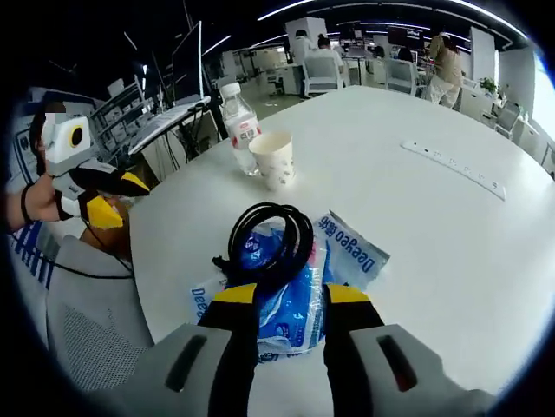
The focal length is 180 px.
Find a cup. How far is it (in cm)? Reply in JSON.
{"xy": [276, 161], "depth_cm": 25.3}
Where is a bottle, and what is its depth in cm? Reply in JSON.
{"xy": [239, 117], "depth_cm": 26.8}
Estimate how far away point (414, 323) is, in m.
0.121
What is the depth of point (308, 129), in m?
0.457
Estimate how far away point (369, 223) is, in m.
0.223
